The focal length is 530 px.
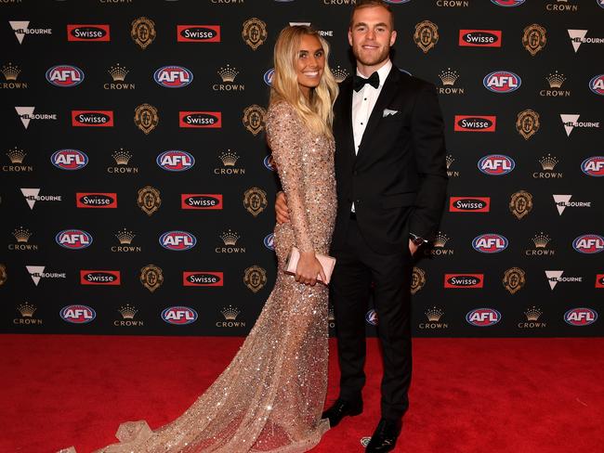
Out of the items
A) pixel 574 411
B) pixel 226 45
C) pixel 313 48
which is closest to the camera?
pixel 313 48

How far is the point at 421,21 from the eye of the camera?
3.61 meters

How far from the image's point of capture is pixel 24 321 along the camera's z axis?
400 centimetres

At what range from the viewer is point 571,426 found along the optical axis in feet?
9.11

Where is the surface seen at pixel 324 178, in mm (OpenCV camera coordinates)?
(109, -230, 2541)

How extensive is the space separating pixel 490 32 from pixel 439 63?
0.40 m

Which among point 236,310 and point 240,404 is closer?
point 240,404

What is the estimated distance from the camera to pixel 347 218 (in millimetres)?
2564

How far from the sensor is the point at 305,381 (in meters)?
2.70

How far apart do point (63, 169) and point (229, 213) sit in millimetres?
1226

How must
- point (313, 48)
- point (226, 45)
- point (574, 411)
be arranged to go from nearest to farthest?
point (313, 48)
point (574, 411)
point (226, 45)

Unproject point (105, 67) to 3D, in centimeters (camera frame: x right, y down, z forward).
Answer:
(-136, -111, 367)

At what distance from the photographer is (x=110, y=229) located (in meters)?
3.88

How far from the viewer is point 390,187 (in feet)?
8.05

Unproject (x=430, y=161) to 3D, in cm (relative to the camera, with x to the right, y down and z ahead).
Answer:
(59, -29, 241)

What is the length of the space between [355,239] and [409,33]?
1797 millimetres

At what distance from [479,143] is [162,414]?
273 cm

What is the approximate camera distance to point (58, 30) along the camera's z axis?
11.9 ft

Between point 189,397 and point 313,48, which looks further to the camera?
point 189,397

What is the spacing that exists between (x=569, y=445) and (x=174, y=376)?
2254mm

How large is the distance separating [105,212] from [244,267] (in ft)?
3.58

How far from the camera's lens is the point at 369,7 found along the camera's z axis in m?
2.42
